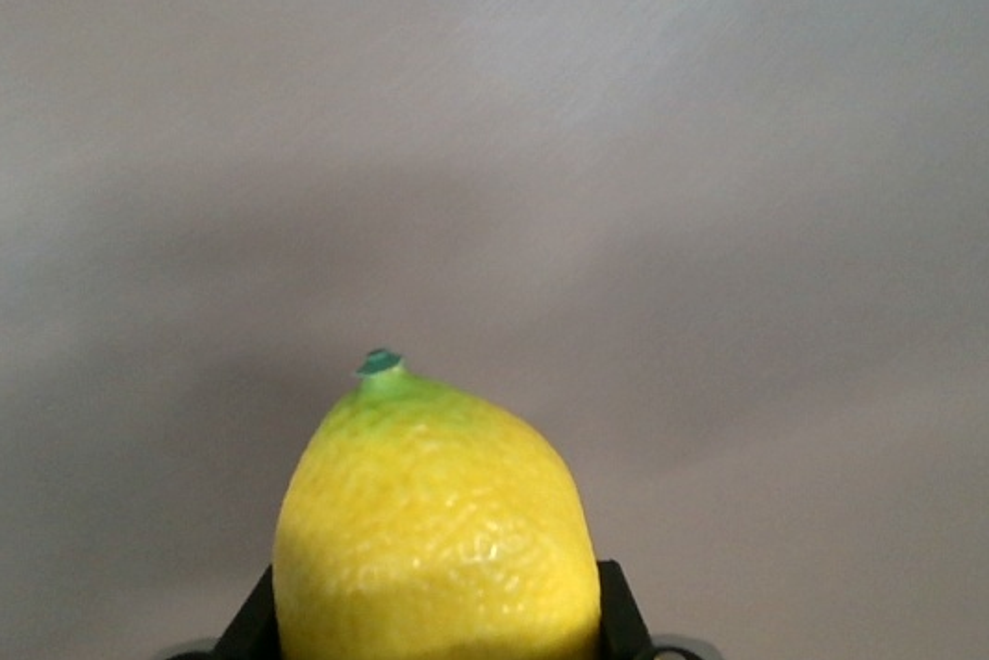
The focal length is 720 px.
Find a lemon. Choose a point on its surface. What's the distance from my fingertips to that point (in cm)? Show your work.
Where the fingertips would meet: pixel (446, 586), depth ≈ 16.4 cm
Lemon: pixel (434, 562), depth ≈ 11.9 cm
Forward = object depth - fingertip depth = 11.9 - 16.4 = -4.5 cm
Right of the fingertips ≈ 0.1 cm
Down from the fingertips ≈ -2.0 cm
Straight-line distance = sqrt(forward^2 + right^2 + down^2) = sqrt((-4.5)^2 + 0.1^2 + (-2.0)^2) = 4.9 cm
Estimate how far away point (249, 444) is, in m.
0.249
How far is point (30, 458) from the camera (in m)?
0.243
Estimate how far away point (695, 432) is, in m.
0.265
